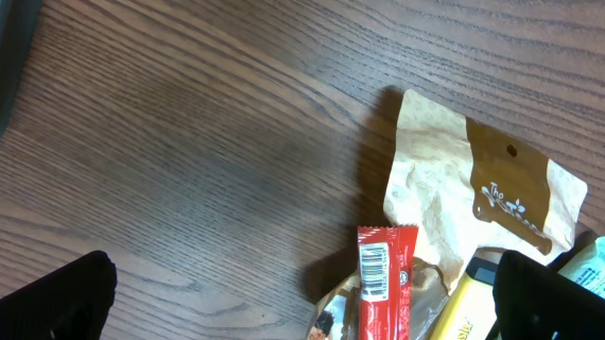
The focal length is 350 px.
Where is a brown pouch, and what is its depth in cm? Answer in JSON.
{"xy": [485, 196], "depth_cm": 18.5}
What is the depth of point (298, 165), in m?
0.224
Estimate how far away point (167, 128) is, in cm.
21.6
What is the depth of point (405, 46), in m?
0.209
